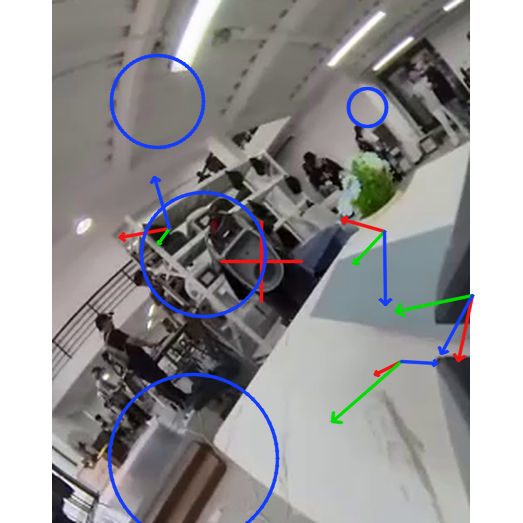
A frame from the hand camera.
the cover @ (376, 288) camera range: 0.20 m
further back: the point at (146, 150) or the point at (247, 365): The point at (146, 150)
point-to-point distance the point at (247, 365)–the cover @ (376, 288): 2.75 m
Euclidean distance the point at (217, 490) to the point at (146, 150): 3.80 m
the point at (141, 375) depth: 2.82 m
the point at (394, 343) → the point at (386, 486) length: 0.15 m
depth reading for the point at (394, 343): 0.23 m
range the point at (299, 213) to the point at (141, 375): 3.01 m
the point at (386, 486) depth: 0.11 m
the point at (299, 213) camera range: 3.73 m
